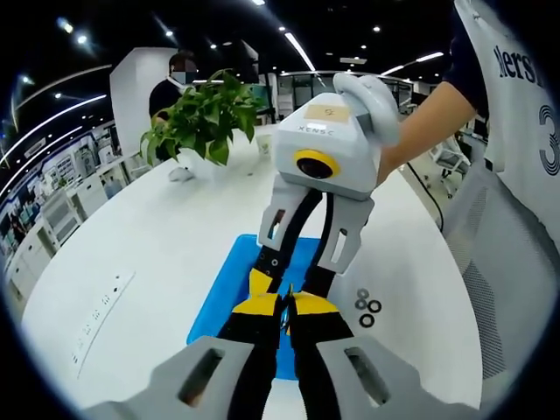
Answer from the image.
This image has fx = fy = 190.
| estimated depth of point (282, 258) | 14.7 cm |
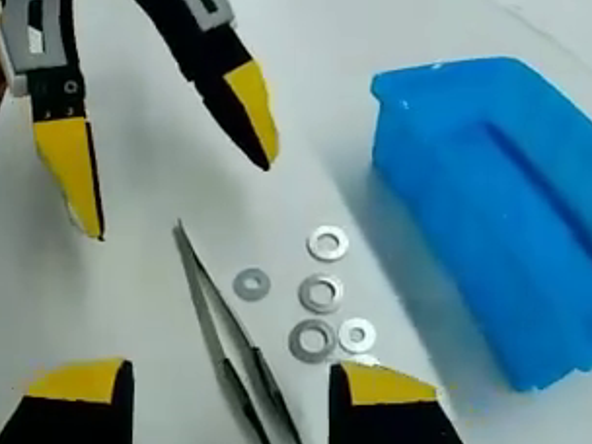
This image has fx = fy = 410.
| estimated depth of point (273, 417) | 14.4 cm |
